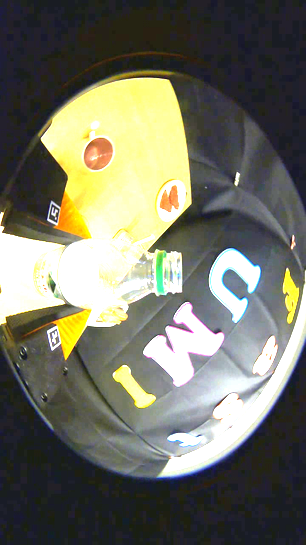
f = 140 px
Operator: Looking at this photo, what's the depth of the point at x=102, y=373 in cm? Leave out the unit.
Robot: 65.4
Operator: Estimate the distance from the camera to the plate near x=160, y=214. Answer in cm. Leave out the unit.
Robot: 59.4
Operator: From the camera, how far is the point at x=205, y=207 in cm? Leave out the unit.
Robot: 71.6
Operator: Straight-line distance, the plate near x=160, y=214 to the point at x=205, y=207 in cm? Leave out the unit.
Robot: 39.5
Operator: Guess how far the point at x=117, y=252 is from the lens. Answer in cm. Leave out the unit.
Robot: 9.4
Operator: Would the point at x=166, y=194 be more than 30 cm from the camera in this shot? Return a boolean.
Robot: True
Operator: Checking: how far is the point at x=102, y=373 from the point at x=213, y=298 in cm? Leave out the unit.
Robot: 83.2
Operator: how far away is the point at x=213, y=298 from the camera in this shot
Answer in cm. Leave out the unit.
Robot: 57.5
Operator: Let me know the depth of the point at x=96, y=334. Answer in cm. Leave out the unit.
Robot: 72.5
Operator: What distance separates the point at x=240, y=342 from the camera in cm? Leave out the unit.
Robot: 47.6
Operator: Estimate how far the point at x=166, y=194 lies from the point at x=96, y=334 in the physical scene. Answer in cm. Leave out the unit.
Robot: 85.7
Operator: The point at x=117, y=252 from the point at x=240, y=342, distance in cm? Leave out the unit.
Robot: 74.9
